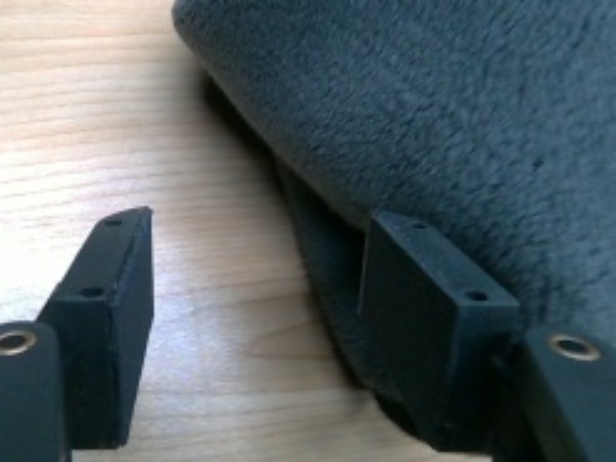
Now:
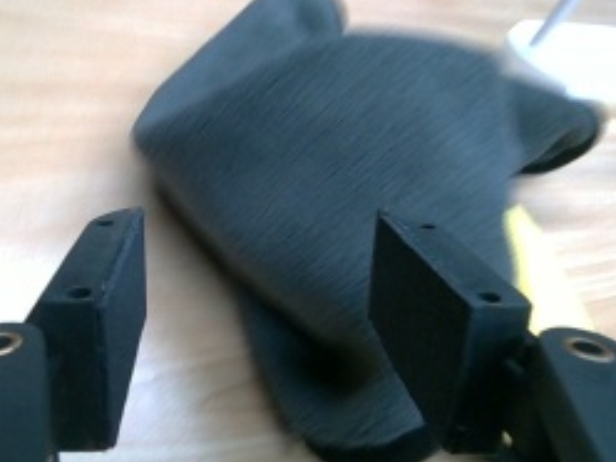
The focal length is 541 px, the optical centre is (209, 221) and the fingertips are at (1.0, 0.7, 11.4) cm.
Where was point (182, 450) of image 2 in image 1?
[225, 402]
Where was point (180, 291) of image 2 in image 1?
[226, 211]
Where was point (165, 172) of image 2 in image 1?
[210, 66]
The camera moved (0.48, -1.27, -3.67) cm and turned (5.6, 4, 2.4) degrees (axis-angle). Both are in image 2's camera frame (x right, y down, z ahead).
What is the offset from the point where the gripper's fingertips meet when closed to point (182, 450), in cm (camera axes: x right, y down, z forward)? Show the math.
Match in image 1: (225, 402)
Lens distortion: small, but there's too little parallax to triangulate reliably
Depth ≈ 16.2 cm
Right of the camera = (x - centre x) · depth / focal length = (182 - 209) · 16.2 / 541 = -0.8 cm
Down from the camera = (y - centre y) · depth / focal length = (450 - 221) · 16.2 / 541 = 6.9 cm
From the fingertips = (right, down, depth) - fingertips = (-0.8, 6.9, 16.2) - (1.0, 0.7, 11.4) = (-1.8, 6.2, 4.8) cm
Would the fingertips close on that exact spot? no
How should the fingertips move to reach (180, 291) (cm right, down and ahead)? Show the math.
Match in image 1: (226, 211)
Lens distortion: small
With the camera's turn undone = (226, 211) rotated by (-5.6, -4, -2.4) degrees = (189, 264)
Shift in y = 264 - 291 = -27 px
Pixels from centre = 264 - 221 = 43 px
Depth = (focal length · move down - pixels from centre · move ahead) / shift = (541 · (-1.27) - 43 · (-3.67)) / (-27) = (-687.07 - (-157.81)) / (-27) = -529.26 / (-27) = 19.6 cm
Right of the camera = (x - centre x) · depth / focal length = (180 - 209) · 19.6 / 541 = -1.1 cm
Down from the camera = (y - centre y) · depth / focal length = (291 - 221) · 19.6 / 541 = 2.5 cm
From the fingertips = (right, down, depth) - fingertips = (-1.1, 2.5, 19.6) - (1.0, 0.7, 11.4) = (-2.1, 1.8, 8.2) cm
Would the fingertips close on that exact spot? no
